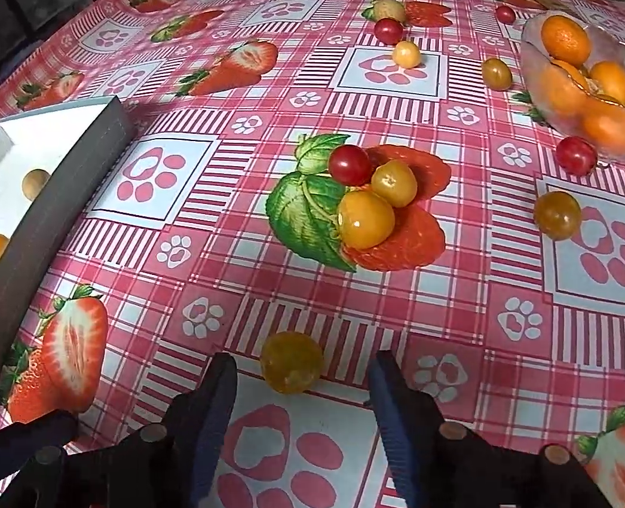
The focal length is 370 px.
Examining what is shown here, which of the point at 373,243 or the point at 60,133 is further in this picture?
the point at 60,133

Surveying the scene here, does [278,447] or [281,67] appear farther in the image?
[281,67]

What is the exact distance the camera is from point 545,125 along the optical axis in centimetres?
18.2

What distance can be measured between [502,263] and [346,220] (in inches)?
2.70

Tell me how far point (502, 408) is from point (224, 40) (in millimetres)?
355

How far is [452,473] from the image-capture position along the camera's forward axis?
0.063m

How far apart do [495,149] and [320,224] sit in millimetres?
104

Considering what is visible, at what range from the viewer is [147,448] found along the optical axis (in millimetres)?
68

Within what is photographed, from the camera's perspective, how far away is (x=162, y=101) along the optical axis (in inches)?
10.08

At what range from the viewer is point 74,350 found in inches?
5.85

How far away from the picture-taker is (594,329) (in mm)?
116

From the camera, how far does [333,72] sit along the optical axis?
0.768 feet

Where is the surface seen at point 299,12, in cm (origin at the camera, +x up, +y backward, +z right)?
(24.2, -31.0, -1.1)

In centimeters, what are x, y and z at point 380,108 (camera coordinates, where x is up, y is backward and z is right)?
(8.6, -20.4, 4.1)

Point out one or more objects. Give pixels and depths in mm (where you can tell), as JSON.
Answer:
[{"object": "tray", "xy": [30, 244], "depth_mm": 165}, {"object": "tablecloth", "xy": [478, 304], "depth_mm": 132}, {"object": "glass bowl", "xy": [609, 100]}, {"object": "yellow tomato", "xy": [290, 361], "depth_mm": 116}]

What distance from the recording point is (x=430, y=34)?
0.254 meters

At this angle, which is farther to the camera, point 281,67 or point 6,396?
point 281,67

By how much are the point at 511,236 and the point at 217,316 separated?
132mm
